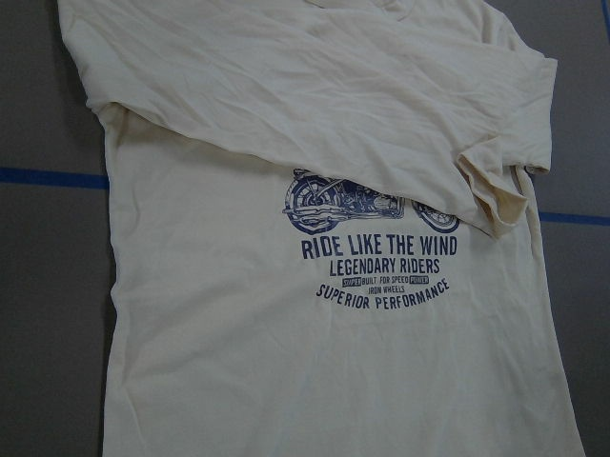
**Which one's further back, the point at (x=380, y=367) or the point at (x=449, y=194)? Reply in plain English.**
Probably the point at (x=449, y=194).

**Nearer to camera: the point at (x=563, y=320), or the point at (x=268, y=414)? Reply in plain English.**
The point at (x=268, y=414) is nearer the lens.

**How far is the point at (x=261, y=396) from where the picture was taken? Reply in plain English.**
Approximately 30.9 centimeters.

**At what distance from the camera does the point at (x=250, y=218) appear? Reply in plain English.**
I'd say 33.8 centimeters.

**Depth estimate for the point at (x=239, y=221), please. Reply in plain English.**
It's roughly 33.4 centimeters from the lens.

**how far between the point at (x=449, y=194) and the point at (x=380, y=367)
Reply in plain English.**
roughly 17.2 centimeters

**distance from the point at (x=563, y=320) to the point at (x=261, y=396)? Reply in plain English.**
Straight line: 32.1 centimeters.

